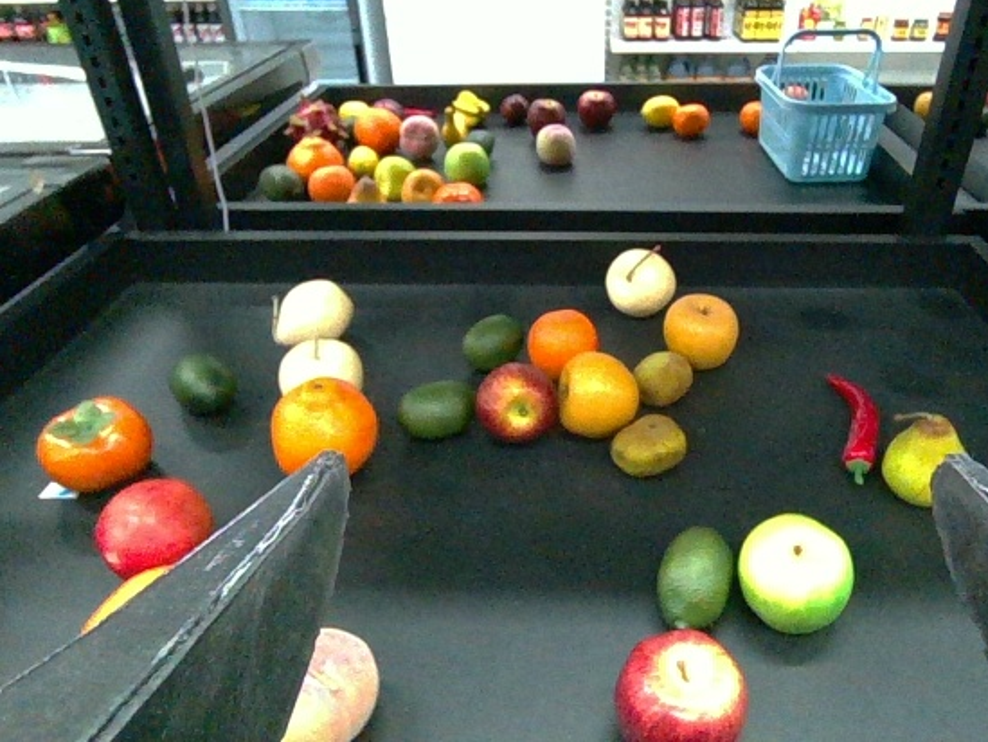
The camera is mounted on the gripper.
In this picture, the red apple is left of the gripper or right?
right
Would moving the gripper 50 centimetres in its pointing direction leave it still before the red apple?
no
